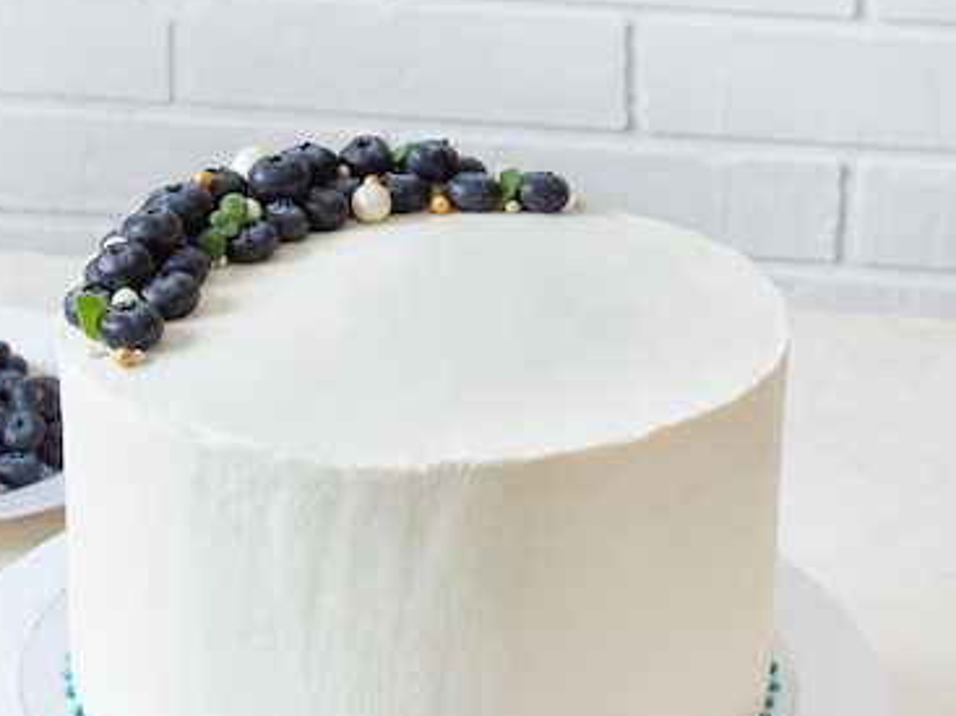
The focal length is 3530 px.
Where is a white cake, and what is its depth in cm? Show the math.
Location: (436, 527)
Endpoints: (71, 631), (780, 428)
Size in pixels = √((780 − 71)² + (631 − 428)²) = 737 px
Real size ≈ 21.0 cm
Depth = focal length × real size ÷ size in pixels = 3530 × 21.0 ÷ 737 = 100.6 cm
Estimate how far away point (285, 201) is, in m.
1.124
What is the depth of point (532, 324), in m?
1.044
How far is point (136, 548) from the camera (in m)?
1.016
